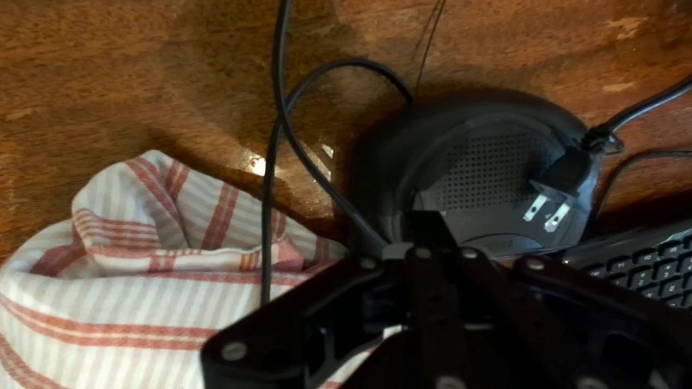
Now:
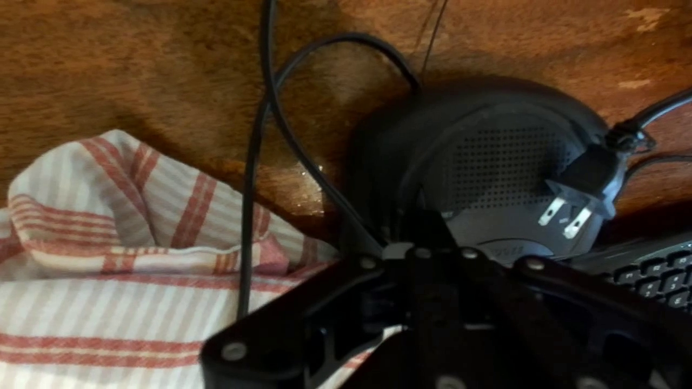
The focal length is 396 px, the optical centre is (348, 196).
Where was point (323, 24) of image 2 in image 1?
[327, 50]
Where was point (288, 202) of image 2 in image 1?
[302, 206]
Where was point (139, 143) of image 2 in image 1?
[172, 161]
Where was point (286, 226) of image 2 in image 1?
[300, 228]
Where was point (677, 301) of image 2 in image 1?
[671, 289]
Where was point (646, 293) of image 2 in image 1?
[640, 281]
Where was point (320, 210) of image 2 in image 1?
[330, 213]
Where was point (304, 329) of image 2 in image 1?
on the gripper
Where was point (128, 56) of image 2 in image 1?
[161, 86]
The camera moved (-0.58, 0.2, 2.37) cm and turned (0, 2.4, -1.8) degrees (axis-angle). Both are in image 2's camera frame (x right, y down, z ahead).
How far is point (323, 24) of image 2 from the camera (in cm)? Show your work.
Match in image 1: (327, 50)
Lens distortion: small
Corrected for the turn = (327, 50) rotated by (0, -2.4, 1.8) degrees = (315, 49)
Disparity in y = 49 - 24 = 25 px
Pixels from centre = 49 - 196 = -147 px
Depth = (focal length * move down - pixels from centre * move ahead) / disparity = (396 * 0.2 - (-147) * 2.37) / 25 = (79.2 - (-348.39)) / 25 = 427.59 / 25 = 17.1 cm
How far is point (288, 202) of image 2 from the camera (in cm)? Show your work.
Match in image 1: (302, 206)
Lens distortion: small
Corrected for the turn = (302, 206) rotated by (0, -2.4, 1.8) degrees = (285, 204)
Disparity in x = 285 - 288 = -3 px, too small to triangulate
Depth by eye: about 20.9 cm
